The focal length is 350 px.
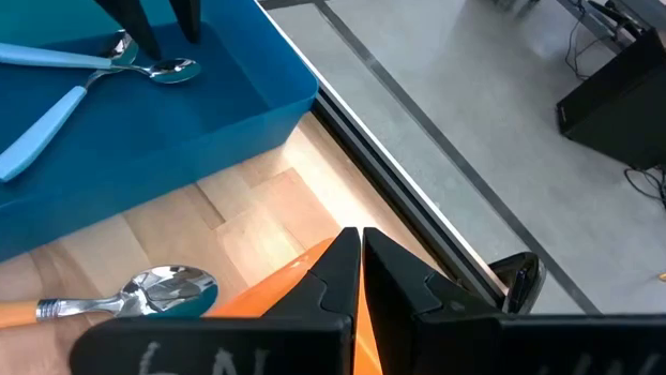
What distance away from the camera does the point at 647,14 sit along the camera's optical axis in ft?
5.824

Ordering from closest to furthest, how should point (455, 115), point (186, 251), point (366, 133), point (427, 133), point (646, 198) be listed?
1. point (186, 251)
2. point (366, 133)
3. point (427, 133)
4. point (455, 115)
5. point (646, 198)

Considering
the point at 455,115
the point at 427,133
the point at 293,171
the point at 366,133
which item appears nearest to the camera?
the point at 293,171

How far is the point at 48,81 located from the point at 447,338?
341 millimetres

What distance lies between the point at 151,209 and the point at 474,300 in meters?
0.243

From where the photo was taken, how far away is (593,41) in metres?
2.376

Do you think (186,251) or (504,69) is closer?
(186,251)

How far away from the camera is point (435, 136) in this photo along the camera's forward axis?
1.620m

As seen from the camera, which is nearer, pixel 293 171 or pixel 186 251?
pixel 186 251

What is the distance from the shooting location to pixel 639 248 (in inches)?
66.35

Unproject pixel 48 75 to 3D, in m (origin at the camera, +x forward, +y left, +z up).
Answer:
(0.272, 0.225, 0.088)

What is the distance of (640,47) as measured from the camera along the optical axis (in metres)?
1.580

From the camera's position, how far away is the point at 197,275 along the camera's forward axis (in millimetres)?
217

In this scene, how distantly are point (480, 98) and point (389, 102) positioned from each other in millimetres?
589

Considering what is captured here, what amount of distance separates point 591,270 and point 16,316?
189.5cm

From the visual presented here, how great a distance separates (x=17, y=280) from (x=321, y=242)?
187mm

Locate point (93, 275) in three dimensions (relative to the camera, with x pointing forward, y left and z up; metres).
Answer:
(0.220, 0.151, -0.056)

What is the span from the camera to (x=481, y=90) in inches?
74.92

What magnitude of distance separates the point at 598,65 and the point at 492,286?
277.2 centimetres

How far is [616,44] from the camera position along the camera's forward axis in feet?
6.893

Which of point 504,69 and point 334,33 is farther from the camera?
point 504,69

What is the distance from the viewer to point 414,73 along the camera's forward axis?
5.915ft

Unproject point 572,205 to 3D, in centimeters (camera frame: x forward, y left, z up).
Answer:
(168.4, -117.0, -8.6)
